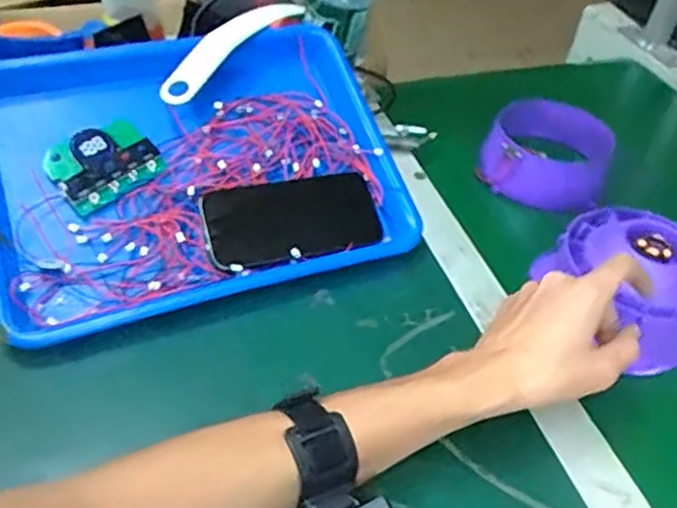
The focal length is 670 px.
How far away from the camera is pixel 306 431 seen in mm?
372

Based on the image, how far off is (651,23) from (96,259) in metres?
0.76

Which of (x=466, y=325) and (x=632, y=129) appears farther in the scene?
(x=632, y=129)

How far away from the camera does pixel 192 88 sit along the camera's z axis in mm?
574

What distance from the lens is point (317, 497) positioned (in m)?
0.37

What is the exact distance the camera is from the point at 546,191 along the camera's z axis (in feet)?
2.13

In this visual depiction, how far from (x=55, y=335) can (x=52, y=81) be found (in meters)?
0.23

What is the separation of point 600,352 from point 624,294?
0.08m

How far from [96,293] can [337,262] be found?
0.606 ft

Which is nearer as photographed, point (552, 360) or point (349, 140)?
point (552, 360)

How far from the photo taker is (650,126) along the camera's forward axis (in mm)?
960

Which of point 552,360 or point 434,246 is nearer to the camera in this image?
point 552,360

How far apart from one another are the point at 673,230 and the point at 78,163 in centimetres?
47.4

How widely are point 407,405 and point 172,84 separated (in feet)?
1.12

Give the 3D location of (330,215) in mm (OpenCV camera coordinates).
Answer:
(-7, -31, 551)

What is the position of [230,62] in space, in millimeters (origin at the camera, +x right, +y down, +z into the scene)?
(-95, -169, 591)

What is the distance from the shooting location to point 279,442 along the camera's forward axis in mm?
367

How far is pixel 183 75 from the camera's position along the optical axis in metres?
0.57

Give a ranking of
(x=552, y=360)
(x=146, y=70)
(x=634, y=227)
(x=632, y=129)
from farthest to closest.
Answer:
(x=632, y=129) → (x=146, y=70) → (x=634, y=227) → (x=552, y=360)

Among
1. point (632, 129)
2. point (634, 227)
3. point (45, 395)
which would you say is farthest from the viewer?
point (632, 129)

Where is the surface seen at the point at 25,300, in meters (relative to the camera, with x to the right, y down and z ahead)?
(-0.227, 0.034, 0.488)

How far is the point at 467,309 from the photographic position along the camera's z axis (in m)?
0.54

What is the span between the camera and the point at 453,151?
70.2cm
